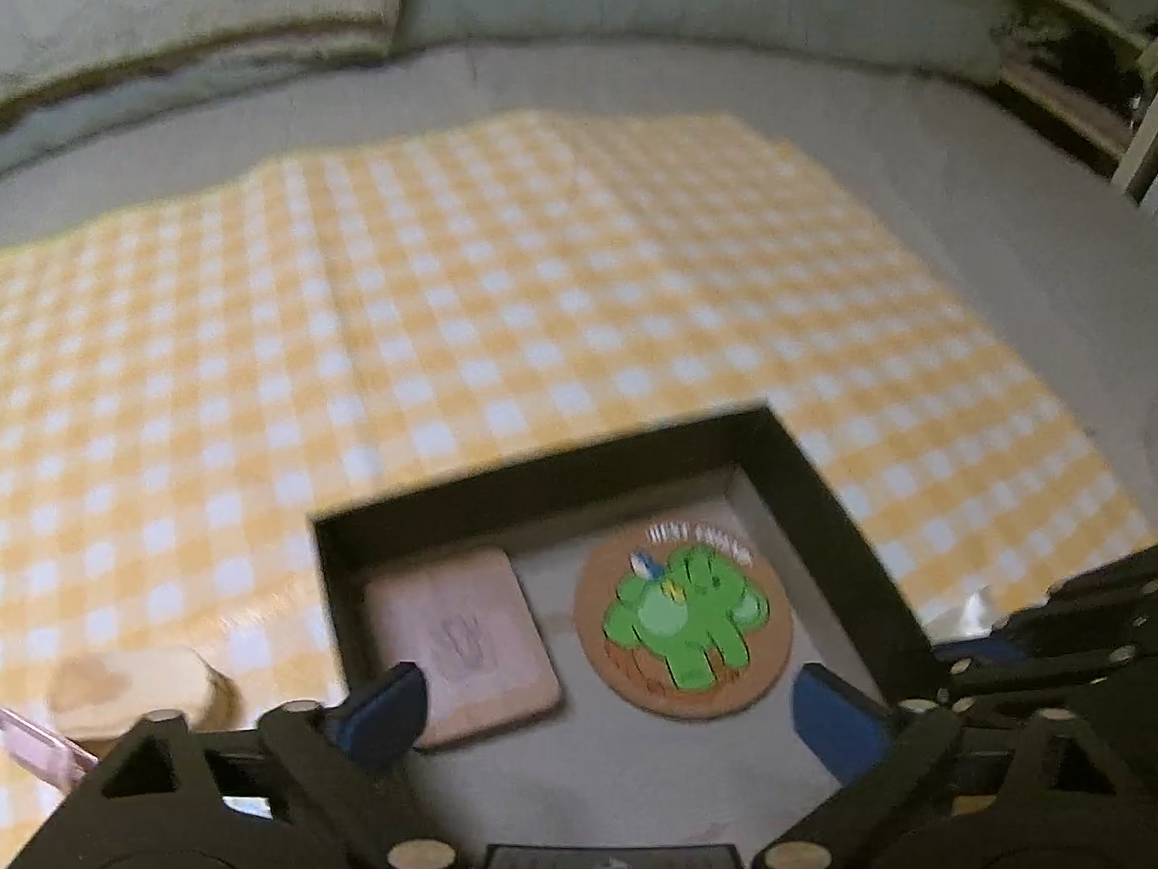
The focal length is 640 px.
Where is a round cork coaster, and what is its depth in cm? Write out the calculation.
Pixel: (680, 615)
Edges: (622, 529), (744, 707)
Size in the image = sqrt((744 - 622)**2 + (707 - 529)**2) = 216 px
Physical size ~ 9.8 cm
Depth = focal length * physical size / size in the image = 640 * 9.8 / 216 = 29.0 cm
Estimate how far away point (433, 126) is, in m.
0.534
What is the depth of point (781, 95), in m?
0.723
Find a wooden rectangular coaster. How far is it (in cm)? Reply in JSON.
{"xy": [457, 618], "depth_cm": 25.1}
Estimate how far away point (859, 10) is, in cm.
84.8
